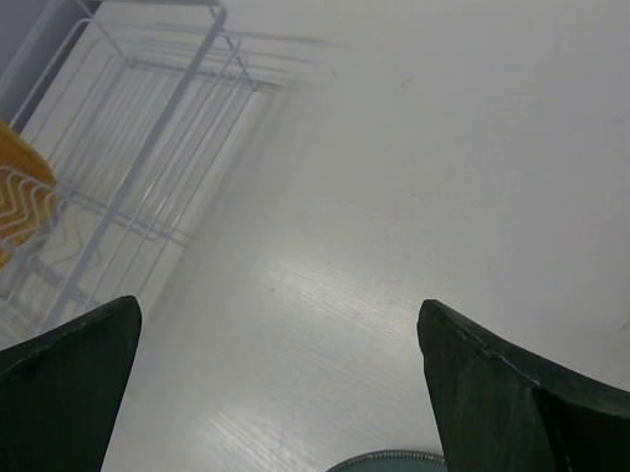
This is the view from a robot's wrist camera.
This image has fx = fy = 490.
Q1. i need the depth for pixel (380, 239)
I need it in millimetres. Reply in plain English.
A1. 424 mm, roughly.

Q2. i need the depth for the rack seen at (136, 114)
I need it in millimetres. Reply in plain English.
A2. 635 mm, roughly.

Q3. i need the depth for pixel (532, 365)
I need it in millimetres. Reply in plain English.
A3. 93 mm, roughly.

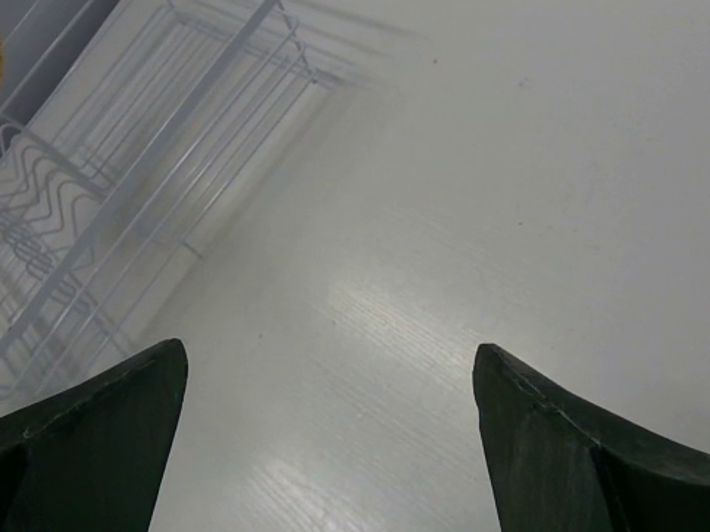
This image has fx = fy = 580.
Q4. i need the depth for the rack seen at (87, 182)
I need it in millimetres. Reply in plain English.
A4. 615 mm, roughly.

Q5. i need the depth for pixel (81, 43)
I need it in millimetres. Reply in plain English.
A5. 777 mm, roughly.

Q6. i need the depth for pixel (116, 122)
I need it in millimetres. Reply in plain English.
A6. 649 mm, roughly.

